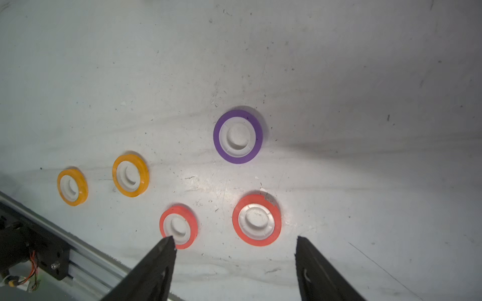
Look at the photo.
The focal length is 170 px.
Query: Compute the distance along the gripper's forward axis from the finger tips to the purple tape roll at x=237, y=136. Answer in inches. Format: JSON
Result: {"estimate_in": 4.3}
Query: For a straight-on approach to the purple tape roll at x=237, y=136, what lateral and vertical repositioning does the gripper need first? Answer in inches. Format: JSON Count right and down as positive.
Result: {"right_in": 0.1, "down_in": -0.7}
